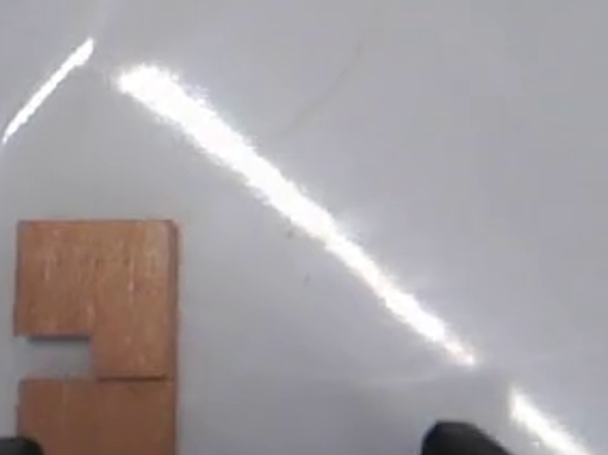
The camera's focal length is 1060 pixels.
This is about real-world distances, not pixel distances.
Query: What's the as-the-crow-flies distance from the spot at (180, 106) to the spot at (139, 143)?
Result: 0.009 m.
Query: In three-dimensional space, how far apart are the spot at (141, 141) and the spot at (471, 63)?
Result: 0.053 m.
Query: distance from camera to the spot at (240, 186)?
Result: 0.168 m.
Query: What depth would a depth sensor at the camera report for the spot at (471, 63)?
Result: 0.169 m.
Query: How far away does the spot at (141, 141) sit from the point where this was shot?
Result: 0.170 m.
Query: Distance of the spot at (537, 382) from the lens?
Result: 0.161 m.
